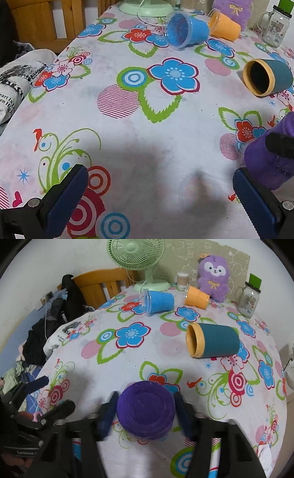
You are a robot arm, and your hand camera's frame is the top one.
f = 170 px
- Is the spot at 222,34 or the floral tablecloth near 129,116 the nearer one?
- Going with the floral tablecloth near 129,116.
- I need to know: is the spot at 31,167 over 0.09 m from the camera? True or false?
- True.
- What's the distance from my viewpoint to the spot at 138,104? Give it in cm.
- Maybe 22.5 cm.
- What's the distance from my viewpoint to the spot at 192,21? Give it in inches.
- Roughly 11.2 in.
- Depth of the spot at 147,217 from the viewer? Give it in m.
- Its depth is about 0.143 m.
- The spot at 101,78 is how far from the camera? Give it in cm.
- 25.2 cm from the camera.
